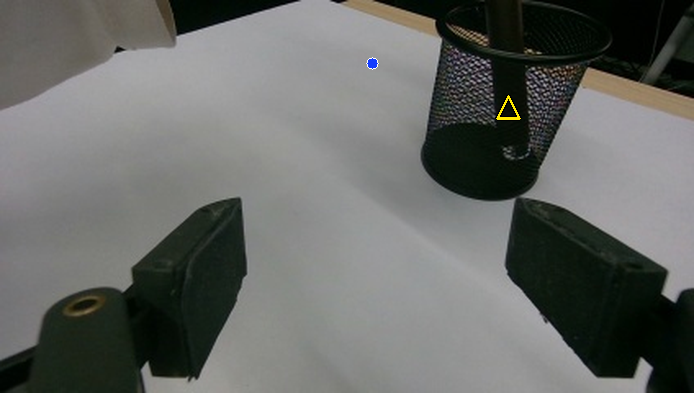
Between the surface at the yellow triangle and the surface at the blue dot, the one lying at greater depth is the surface at the blue dot.
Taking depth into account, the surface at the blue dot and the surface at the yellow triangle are 8.7 in apart.
